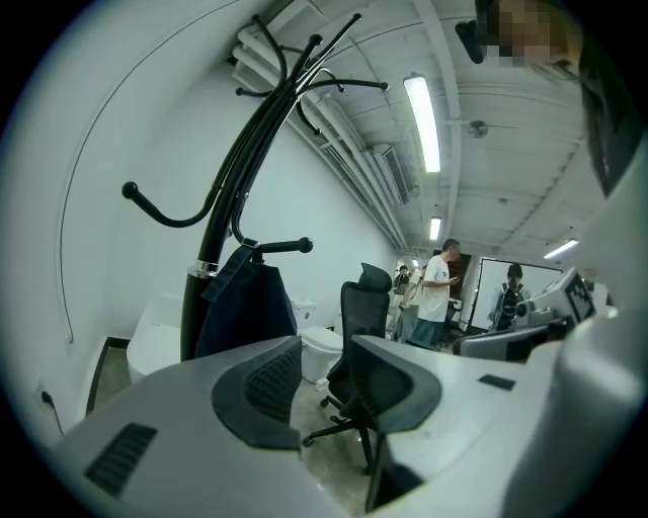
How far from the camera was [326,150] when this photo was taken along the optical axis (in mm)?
1843

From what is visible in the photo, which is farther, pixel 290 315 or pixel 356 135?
pixel 356 135

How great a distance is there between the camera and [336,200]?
90.09 inches

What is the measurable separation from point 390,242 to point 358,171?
306.0cm

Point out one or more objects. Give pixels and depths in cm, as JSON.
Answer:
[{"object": "bag", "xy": [243, 314], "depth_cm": 16.2}, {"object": "stand", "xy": [219, 218], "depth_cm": 18.7}]

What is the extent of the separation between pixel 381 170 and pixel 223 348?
8.552 ft

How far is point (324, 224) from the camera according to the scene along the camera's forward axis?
2.133 meters

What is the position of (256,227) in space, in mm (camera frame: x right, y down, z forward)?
(-668, -320, 1381)

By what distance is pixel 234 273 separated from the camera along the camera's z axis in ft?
0.524

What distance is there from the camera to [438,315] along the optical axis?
158.7 centimetres

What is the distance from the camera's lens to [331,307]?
97.97 inches

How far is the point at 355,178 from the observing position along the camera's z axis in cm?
232.5

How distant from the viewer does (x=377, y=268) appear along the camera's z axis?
102.3cm

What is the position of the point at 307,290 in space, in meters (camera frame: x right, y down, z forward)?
(-0.251, 0.413, 2.019)

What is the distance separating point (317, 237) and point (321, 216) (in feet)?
1.000

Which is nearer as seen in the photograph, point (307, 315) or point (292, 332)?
point (292, 332)

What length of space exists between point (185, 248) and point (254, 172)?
47.96 inches

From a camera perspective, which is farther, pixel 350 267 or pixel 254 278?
pixel 350 267
